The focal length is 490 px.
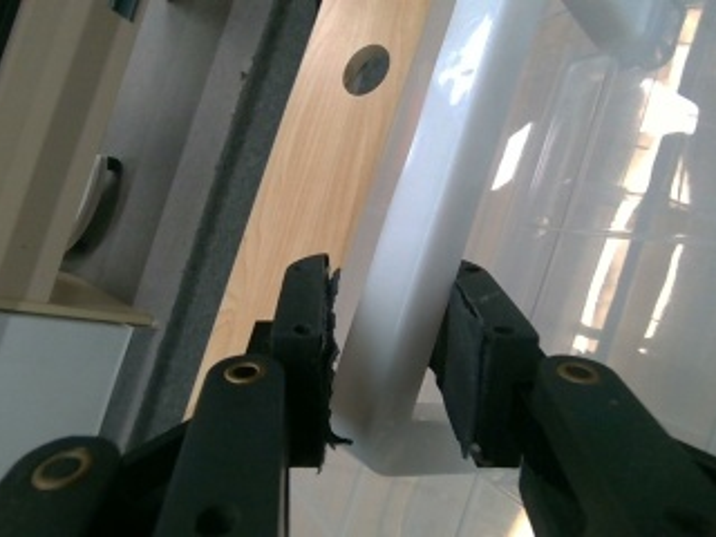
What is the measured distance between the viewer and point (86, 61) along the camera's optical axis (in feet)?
3.884

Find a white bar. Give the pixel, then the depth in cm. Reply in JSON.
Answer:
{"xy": [406, 294], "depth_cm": 9.1}

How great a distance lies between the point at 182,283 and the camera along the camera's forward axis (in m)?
1.447

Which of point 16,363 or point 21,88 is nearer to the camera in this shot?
point 21,88

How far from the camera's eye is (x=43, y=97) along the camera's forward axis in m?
1.129

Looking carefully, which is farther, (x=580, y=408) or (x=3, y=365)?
(x=3, y=365)

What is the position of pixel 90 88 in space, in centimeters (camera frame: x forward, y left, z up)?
(120.6, 68.9, 46.4)

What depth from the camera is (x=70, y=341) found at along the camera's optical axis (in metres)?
1.283

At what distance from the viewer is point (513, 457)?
8.3cm

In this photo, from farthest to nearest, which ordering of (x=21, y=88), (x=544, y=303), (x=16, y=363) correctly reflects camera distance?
(x=16, y=363) → (x=21, y=88) → (x=544, y=303)

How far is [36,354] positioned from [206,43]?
1.114m

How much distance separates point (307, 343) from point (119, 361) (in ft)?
5.032

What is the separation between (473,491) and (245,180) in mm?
1210

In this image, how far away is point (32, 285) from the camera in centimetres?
119.8

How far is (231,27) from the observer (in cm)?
155.9

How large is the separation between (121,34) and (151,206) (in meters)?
0.558

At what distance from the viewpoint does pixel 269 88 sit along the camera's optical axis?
1.404 meters

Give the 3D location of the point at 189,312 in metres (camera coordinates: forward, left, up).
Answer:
(1.410, 0.501, -0.129)
